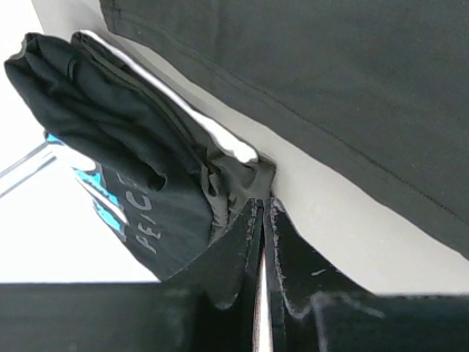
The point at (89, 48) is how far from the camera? 33.9 cm.
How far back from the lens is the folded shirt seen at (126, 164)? 30.0 cm.
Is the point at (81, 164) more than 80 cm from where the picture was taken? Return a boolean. False
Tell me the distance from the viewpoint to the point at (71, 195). 55.5 cm.
